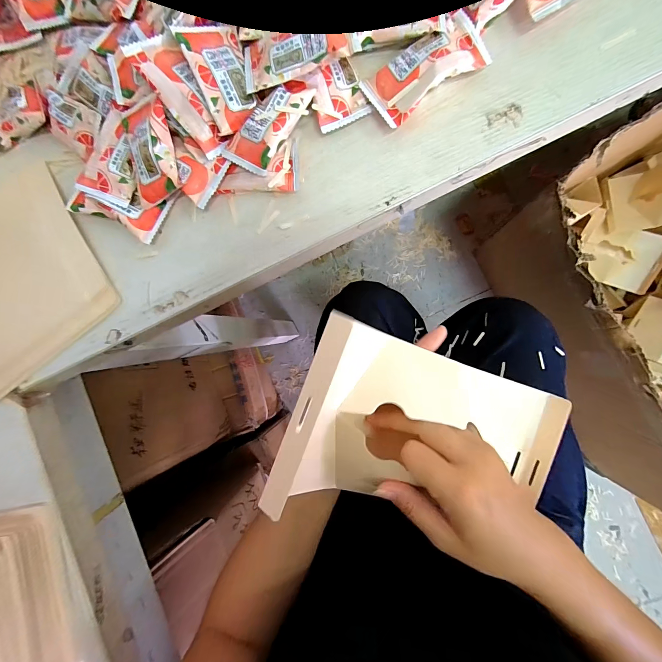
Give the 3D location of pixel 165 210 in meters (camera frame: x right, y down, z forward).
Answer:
(-0.123, -0.089, 0.230)

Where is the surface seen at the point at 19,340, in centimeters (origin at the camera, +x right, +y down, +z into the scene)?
(-24.6, 0.8, 24.5)

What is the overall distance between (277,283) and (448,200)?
549mm

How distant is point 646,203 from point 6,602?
106.1 centimetres

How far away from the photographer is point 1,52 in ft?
0.832

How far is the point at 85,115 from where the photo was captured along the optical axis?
228 millimetres

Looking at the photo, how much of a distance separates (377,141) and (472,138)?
0.062m

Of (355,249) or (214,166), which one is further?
(355,249)

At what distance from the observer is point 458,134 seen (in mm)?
206

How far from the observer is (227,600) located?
258 mm

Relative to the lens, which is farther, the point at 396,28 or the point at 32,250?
the point at 32,250

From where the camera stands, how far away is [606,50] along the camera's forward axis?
0.192m

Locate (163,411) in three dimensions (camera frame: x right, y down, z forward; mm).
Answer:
(-287, 138, 532)

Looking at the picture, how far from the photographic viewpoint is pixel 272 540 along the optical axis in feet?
0.895

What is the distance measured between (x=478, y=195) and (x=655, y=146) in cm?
33.9

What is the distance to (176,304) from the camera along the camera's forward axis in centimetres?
23.5

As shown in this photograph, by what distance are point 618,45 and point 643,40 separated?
1.5cm

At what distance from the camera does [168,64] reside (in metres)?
0.201

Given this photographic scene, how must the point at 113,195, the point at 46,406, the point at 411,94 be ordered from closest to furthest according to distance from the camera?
the point at 411,94, the point at 113,195, the point at 46,406

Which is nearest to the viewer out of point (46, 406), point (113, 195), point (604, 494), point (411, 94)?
point (411, 94)

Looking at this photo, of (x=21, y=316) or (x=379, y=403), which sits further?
(x=21, y=316)

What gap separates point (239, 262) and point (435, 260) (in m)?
0.768

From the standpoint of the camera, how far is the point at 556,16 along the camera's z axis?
19.5 cm
